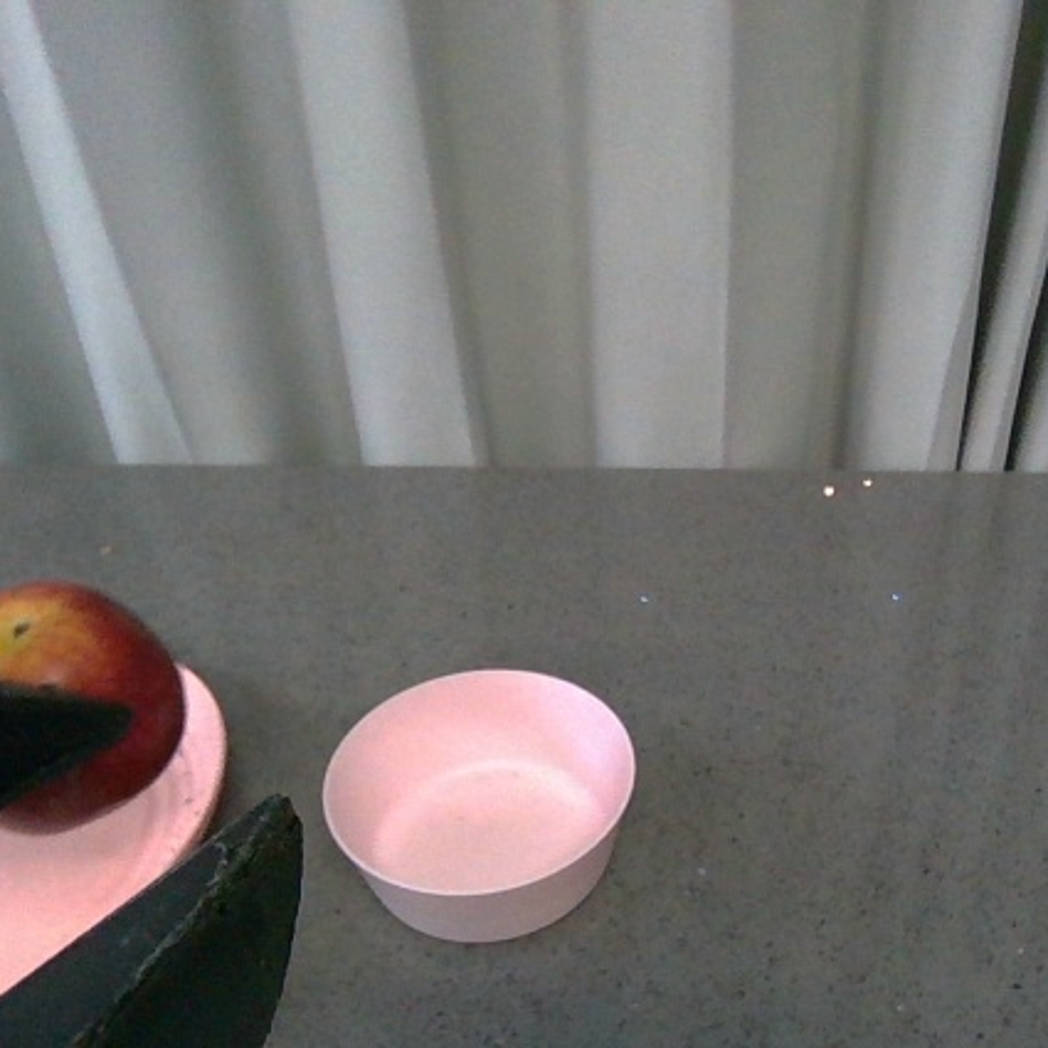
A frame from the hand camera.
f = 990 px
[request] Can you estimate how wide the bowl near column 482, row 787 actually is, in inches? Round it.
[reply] 5 in or so.
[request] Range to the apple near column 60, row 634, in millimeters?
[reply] Roughly 303 mm.
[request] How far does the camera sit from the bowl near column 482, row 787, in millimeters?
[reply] The depth is 438 mm.
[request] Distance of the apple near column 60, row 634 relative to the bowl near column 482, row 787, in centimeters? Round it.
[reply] It comes to 19 cm.
